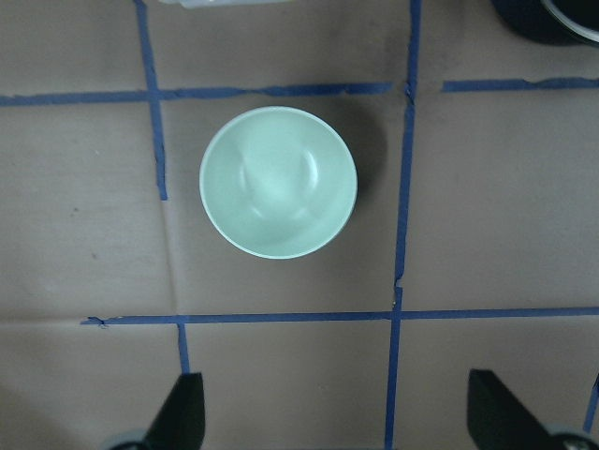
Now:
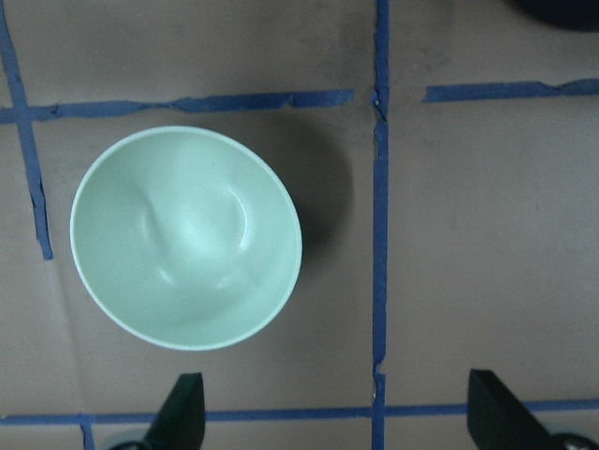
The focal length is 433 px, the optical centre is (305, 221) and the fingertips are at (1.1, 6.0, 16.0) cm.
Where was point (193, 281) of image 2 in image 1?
[272, 215]
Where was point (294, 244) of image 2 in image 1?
[349, 189]
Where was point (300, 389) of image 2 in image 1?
[342, 297]
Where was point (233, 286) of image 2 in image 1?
[300, 219]
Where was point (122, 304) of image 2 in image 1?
[228, 227]
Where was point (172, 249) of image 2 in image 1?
[256, 194]
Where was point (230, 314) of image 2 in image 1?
[299, 238]
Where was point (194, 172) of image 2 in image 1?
[277, 139]
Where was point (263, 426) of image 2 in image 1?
[313, 324]
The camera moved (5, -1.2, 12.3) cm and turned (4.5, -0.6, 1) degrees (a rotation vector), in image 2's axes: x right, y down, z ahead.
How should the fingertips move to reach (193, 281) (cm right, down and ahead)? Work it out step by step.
In image 1: (272, 215)
Lens distortion: small
With the camera's turn undone = (272, 215) rotated by (-4.5, 0.6, -1) degrees = (277, 250)
Parallax in x = 277 - 193 = 84 px
Pixels from centre = 277 - 305 = -28 px
Depth = (focal length · move right - pixels from centre · move ahead) / parallax = (433 · 5 - (-28) · 12.3) / 84 = (2165 - (-344.4)) / 84 = 2509.4 / 84 = 29.9 cm
Right of the camera = (x - centre x) · depth / focal length = (193 - 305) · 29.9 / 433 = -7.7 cm
Down from the camera = (y - centre y) · depth / focal length = (281 - 221) · 29.9 / 433 = 4.1 cm
Offset = (right, down, depth) - fingertips = (-7.7, 4.1, 29.9) - (1.1, 6.0, 16.0) = (-8.8, -1.9, 13.9) cm
Would the fingertips close on that exact spot? no
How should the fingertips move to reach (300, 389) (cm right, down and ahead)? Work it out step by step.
In image 1: (342, 297)
Lens distortion: small
With the camera's turn undone = (342, 297) rotated by (-4.5, 0.6, -1) degrees = (349, 332)
Parallax in y = 332 - 389 = -57 px
Pixels from centre = 332 - 221 = 111 px
Depth = (focal length · move down - pixels from centre · move ahead) / parallax = (433 · (-1.2) - 111 · 12.3) / (-57) = (-519.6 - 1365.3) / (-57) = -1884.9 / (-57) = 33.1 cm
Right of the camera = (x - centre x) · depth / focal length = (300 - 305) · 33.1 / 433 = -0.4 cm
Down from the camera = (y - centre y) · depth / focal length = (389 - 221) · 33.1 / 433 = 12.8 cm
Offset = (right, down, depth) - fingertips = (-0.4, 12.8, 33.1) - (1.1, 6.0, 16.0) = (-1.5, 6.8, 17.1) cm
Would the fingertips close on that exact spot? no
